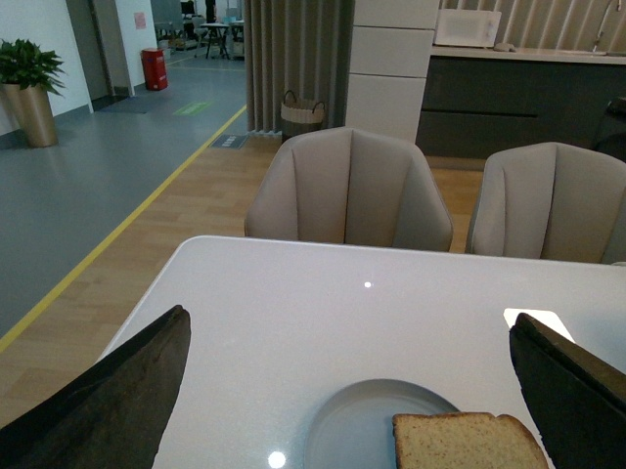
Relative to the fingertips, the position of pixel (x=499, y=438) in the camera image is lower.
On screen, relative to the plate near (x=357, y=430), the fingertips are higher.
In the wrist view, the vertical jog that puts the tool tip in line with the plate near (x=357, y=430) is 342 mm down.
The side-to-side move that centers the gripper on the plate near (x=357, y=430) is 43 mm right.
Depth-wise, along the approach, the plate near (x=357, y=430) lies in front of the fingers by 199 mm.
